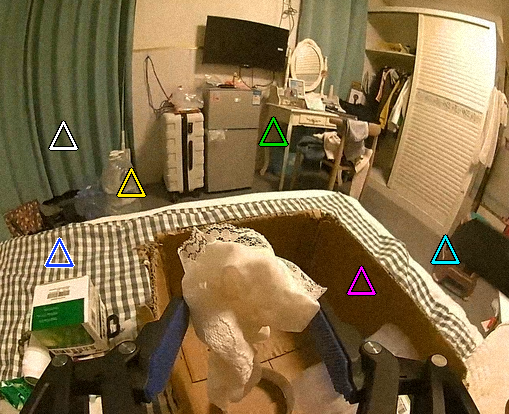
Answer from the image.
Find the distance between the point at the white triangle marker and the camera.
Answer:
Roughly 4.7 ft
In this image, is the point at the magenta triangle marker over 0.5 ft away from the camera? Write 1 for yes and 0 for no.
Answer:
1
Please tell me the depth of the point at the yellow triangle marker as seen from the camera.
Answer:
Roughly 4.6 ft
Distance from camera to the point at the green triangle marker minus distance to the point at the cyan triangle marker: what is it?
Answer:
Roughly 2.5 ft
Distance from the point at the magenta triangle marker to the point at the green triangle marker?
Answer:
Roughly 6.3 ft
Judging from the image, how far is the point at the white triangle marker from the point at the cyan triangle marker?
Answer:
Roughly 9.5 ft
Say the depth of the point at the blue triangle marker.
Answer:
Roughly 1.1 ft
